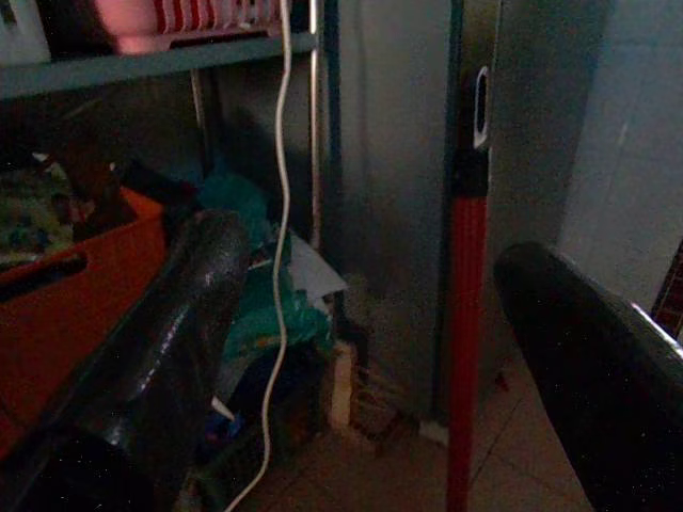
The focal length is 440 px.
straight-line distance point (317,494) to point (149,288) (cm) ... 91.5
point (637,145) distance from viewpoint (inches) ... 38.7
